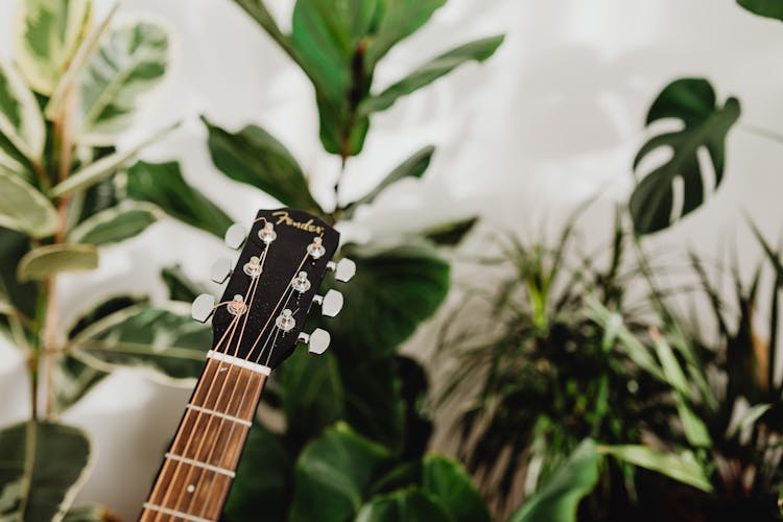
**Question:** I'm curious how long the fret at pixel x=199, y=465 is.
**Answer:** 0.048 m.

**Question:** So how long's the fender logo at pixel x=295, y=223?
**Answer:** 0.040 m.

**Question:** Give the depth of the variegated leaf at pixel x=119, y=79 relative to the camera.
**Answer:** 0.817 m.

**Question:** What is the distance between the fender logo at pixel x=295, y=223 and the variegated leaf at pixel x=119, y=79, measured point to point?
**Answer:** 0.265 m.

